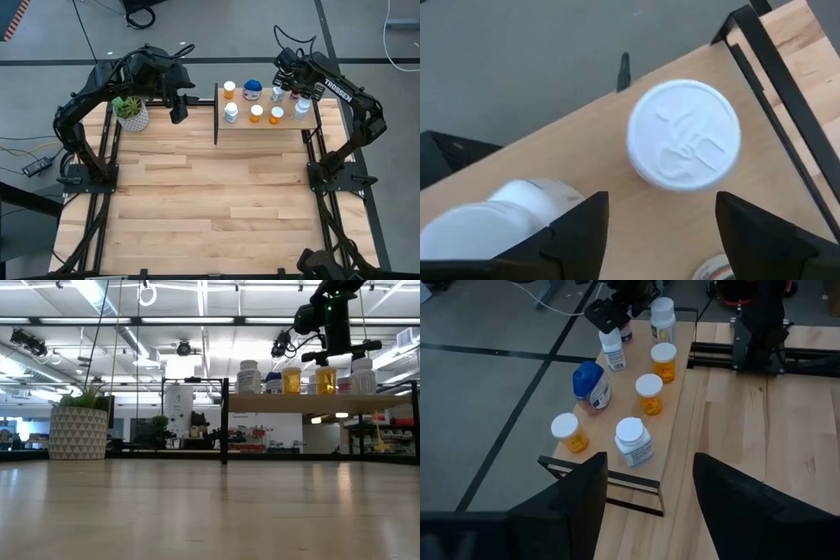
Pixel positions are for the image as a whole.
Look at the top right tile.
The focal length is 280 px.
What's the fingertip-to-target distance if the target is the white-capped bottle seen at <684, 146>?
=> 0.025 m
